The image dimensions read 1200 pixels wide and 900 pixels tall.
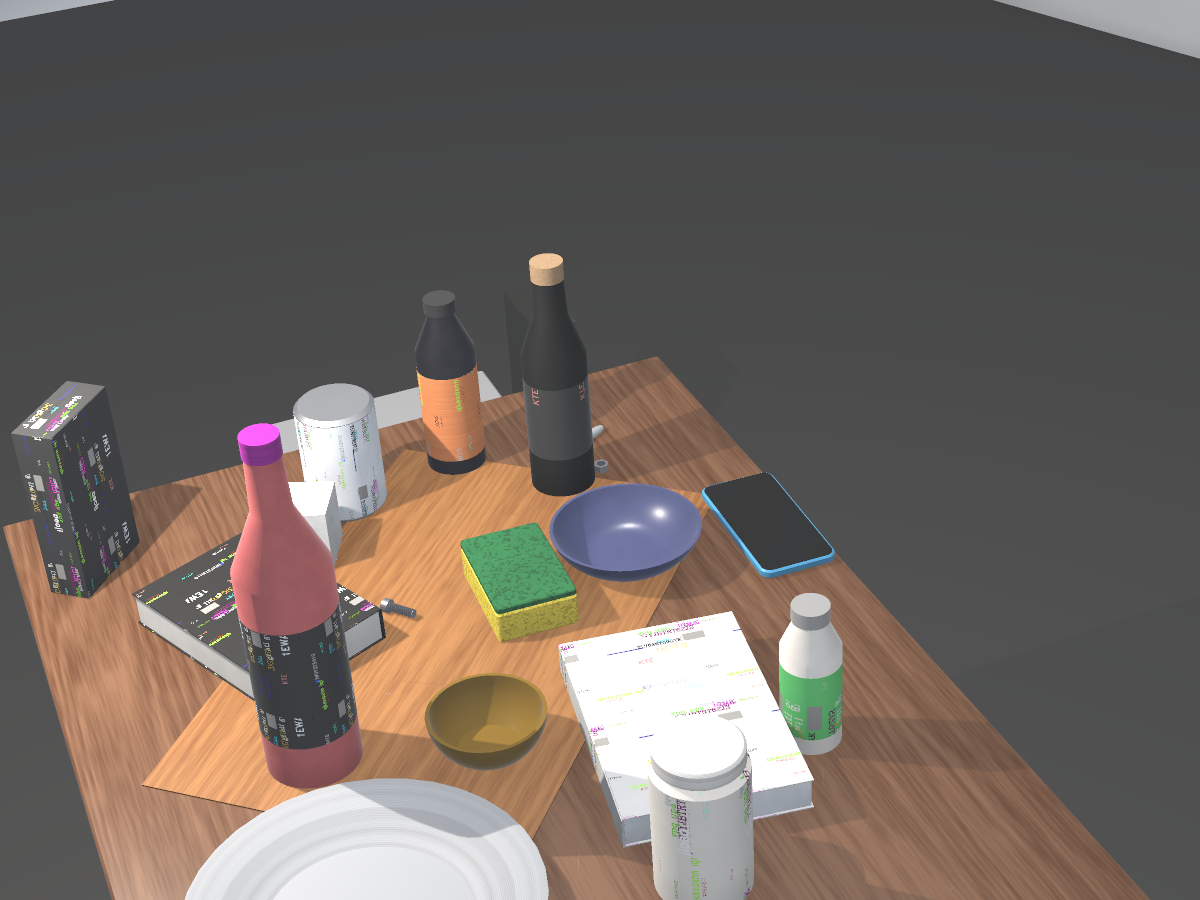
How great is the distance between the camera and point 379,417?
3.298 meters

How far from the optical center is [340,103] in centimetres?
515.9

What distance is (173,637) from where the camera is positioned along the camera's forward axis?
1737 millimetres

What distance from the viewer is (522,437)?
199.4cm

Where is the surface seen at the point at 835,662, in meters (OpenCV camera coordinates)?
(0.178, 0.161, 1.540)

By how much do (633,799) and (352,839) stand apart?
212 mm

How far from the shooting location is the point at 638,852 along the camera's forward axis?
4.927ft

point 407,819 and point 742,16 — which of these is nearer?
point 407,819

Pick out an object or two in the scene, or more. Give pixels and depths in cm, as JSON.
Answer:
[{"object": "bowl", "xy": [486, 720], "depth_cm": 162.5}]

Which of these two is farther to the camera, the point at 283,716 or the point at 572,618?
the point at 572,618

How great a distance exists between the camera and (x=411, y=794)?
1.540 meters

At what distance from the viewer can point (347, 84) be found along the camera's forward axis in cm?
526.2

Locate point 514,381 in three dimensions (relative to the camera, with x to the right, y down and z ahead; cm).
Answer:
(-13.3, -10.6, 316.0)

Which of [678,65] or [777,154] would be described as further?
[678,65]

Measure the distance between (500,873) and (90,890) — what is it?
154.2 cm

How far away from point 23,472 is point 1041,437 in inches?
91.18

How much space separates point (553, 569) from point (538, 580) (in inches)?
0.76

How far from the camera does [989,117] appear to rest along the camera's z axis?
4857mm
